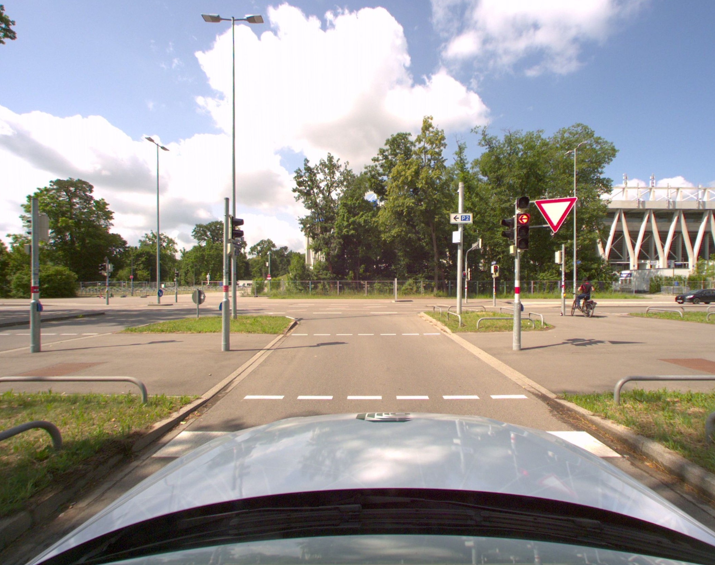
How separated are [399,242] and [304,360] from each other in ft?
123

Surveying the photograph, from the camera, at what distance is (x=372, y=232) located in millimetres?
44202

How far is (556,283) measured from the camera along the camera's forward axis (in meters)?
42.2

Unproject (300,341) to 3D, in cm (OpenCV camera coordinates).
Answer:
(-154, 161, 921)

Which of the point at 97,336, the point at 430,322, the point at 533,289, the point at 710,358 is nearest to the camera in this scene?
the point at 710,358

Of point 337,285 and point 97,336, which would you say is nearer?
point 97,336

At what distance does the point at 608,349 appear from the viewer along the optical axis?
7142 millimetres

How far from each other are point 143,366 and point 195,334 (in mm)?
4502

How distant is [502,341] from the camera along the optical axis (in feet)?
27.9

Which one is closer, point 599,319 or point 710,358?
point 710,358

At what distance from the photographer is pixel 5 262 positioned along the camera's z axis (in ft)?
139

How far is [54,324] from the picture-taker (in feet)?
44.6

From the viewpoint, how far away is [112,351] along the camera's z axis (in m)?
7.86

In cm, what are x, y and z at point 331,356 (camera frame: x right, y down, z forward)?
(-54, 158, 724)

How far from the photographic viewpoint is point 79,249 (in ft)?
211

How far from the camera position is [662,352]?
666cm

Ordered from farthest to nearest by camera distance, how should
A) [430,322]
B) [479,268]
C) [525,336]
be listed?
1. [479,268]
2. [430,322]
3. [525,336]

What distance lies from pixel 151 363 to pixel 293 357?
8.59 ft

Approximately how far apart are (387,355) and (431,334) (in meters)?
3.10

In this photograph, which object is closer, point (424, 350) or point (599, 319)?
point (424, 350)

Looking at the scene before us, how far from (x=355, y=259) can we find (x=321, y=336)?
35797 mm

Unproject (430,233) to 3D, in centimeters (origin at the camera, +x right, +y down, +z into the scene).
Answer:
(934, -609, 4117)

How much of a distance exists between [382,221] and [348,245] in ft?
23.3
